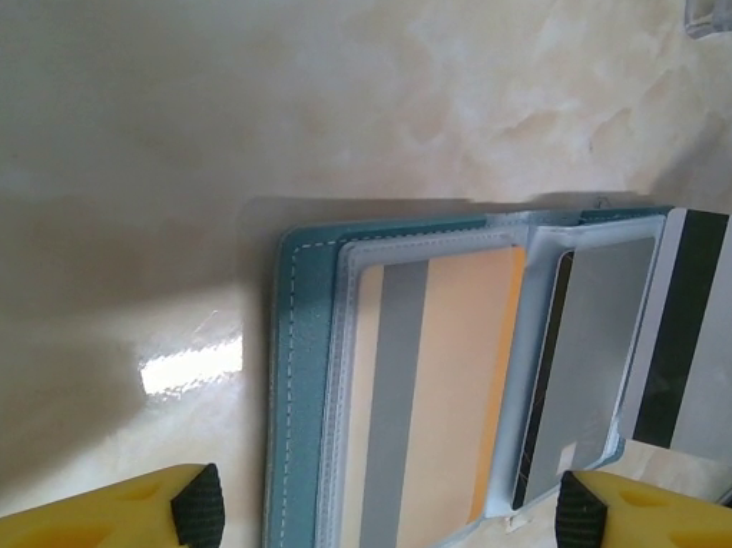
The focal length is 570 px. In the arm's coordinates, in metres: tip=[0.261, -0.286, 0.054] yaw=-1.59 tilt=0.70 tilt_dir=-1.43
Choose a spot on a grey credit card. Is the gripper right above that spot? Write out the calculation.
Grey credit card: at (600, 284)
Going straight down, the gripper lands at: (294, 414)
Offset right in the picture ≈ 0.103 m
Offset up in the picture ≈ 0.008 m
Picture right, in the arm's axes = (cos(yaw), sin(yaw)) = (cos(-1.59), sin(-1.59)) = (-0.019, -1.000)
Picture up, in the arm's axes = (-sin(yaw), cos(yaw)) = (1.000, -0.019)
Move = offset right * picture right + offset up * picture up = 0.103 * (-0.019, -1.000) + 0.008 * (1.000, -0.019) = (0.006, -0.103) m
Goal = tip + move = (0.261, -0.286) + (0.006, -0.103) = (0.267, -0.389) m
Length of the move = sqrt(0.006^2 + (-0.103)^2) = 0.103 m
Lined up (within 0.02 m)? 0.103 >= 0.02, so no
